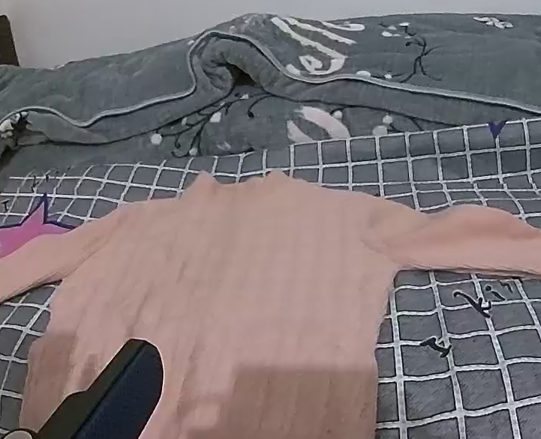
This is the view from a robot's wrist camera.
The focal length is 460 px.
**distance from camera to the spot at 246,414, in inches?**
13 inches.

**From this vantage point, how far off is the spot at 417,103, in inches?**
25 inches.

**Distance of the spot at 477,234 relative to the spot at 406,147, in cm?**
22 centimetres.

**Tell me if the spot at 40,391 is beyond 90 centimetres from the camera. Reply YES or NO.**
NO.

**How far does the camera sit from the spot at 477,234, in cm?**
46 centimetres.

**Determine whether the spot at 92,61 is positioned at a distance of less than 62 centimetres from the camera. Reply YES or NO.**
NO.

